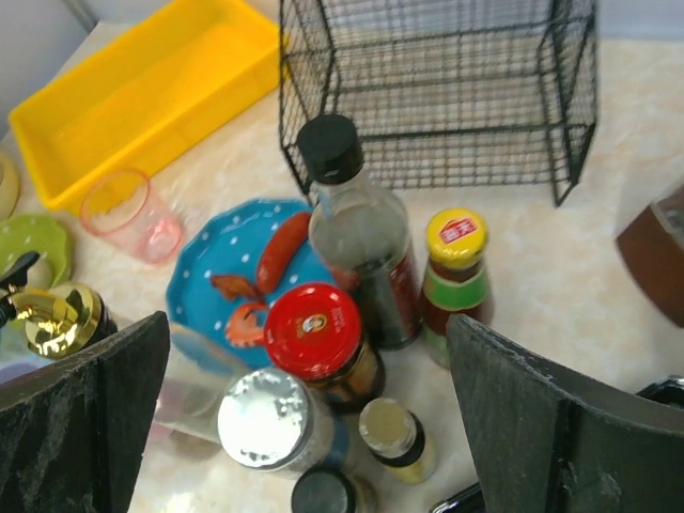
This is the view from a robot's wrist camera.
**Question:** what is distance of point (502, 76) to the camera
**Answer:** 549 millimetres

**Question:** Camera distance of point (646, 126)?
**Answer:** 479 millimetres

**Question:** How much distance separates the camera from point (37, 74)?
**Answer:** 811 millimetres

